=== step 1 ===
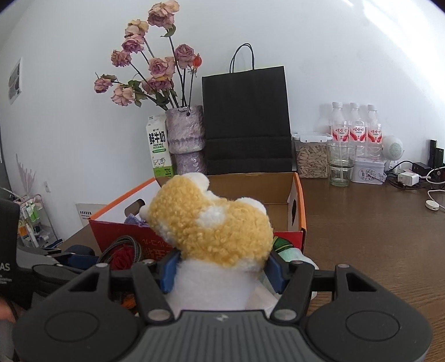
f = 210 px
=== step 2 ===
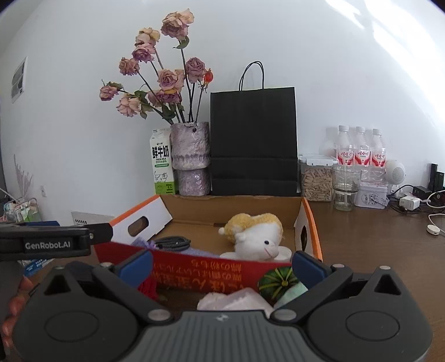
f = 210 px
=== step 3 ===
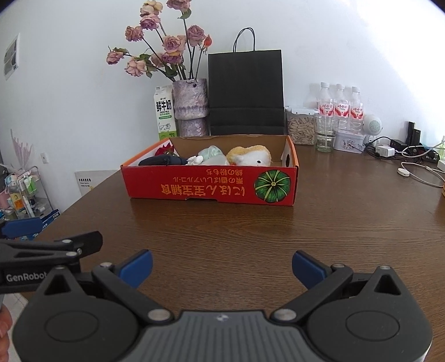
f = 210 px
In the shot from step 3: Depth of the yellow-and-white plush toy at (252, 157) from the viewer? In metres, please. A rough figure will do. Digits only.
0.41

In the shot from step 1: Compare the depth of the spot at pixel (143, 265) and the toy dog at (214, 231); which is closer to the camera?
spot at pixel (143, 265)

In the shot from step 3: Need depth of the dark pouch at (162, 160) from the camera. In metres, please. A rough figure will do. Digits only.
0.38

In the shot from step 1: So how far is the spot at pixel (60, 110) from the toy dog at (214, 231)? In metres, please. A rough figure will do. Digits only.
1.36

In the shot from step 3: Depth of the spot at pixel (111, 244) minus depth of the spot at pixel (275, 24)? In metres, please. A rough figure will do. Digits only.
-0.34

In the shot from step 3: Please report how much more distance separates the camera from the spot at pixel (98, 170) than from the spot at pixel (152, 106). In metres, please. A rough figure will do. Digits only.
0.23

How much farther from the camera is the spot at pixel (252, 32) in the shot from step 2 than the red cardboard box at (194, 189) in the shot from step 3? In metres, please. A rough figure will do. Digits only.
0.24

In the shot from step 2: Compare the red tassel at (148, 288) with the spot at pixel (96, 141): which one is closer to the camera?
red tassel at (148, 288)

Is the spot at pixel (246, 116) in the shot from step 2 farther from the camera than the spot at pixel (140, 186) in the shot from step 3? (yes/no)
Yes.

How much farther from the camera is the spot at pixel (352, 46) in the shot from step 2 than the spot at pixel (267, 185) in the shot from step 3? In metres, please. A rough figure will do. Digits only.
0.18

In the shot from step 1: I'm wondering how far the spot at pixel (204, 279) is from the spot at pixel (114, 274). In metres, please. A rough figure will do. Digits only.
0.05

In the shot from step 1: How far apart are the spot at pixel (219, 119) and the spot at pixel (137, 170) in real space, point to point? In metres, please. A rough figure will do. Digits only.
0.48

